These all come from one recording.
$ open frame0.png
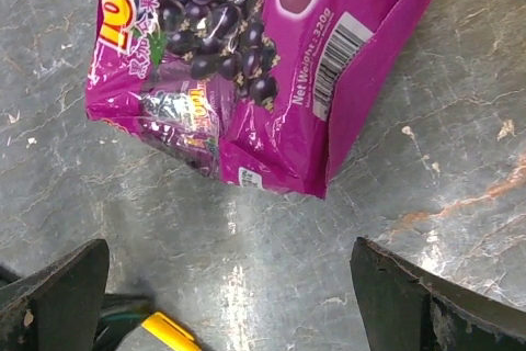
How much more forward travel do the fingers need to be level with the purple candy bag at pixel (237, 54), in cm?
Roughly 10.0 centimetres.
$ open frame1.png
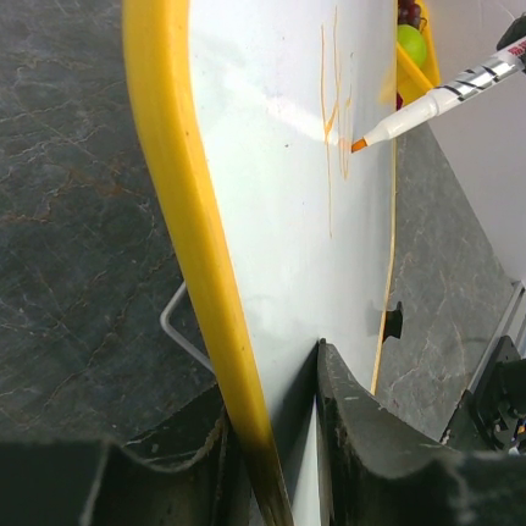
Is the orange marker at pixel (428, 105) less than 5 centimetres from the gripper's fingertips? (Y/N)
N.
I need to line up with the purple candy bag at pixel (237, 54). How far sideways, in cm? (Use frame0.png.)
Right: 0.5 centimetres.
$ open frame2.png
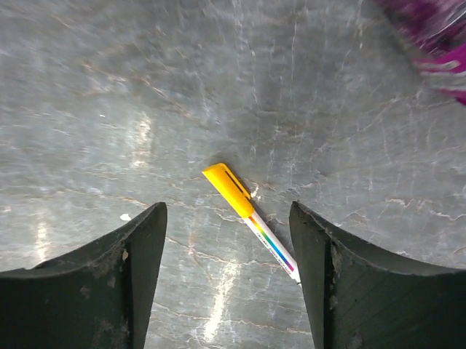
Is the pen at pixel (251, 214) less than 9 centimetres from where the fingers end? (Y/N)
Y.
